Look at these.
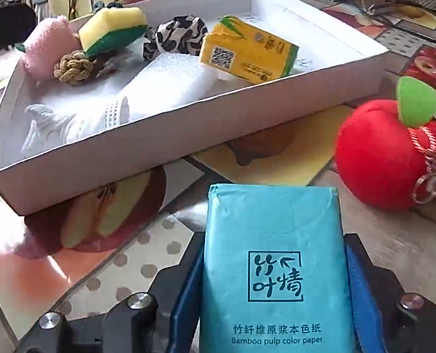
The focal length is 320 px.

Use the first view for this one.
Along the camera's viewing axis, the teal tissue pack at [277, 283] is 3.6 inches out.
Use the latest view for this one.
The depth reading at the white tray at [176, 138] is 7.5 inches.
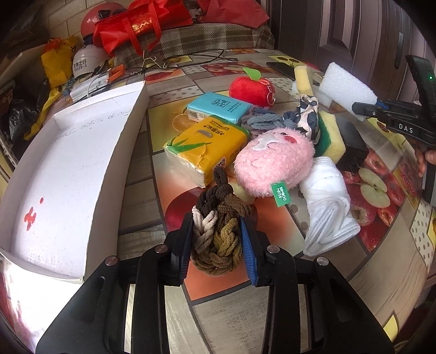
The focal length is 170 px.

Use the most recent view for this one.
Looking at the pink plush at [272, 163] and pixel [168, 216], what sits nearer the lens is the pink plush at [272, 163].
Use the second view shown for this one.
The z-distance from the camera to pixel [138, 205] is 5.6 inches.
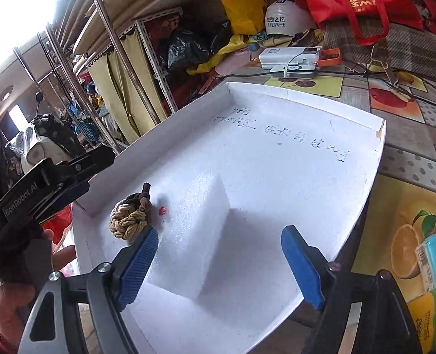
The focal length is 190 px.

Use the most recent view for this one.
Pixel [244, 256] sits 5.5 inches from the camera.
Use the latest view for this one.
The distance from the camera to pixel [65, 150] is 46.4 inches.
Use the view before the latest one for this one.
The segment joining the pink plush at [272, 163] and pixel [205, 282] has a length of 3.9 inches.
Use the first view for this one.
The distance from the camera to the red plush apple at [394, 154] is 5.4 inches.
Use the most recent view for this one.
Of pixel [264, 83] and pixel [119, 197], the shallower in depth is pixel [119, 197].
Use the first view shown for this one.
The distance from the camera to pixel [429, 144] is 5.3 inches.
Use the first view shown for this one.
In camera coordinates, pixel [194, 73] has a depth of 9.5 inches.
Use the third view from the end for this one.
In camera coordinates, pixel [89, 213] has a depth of 7.3 inches.
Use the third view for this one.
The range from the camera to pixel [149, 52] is 29.1 inches.
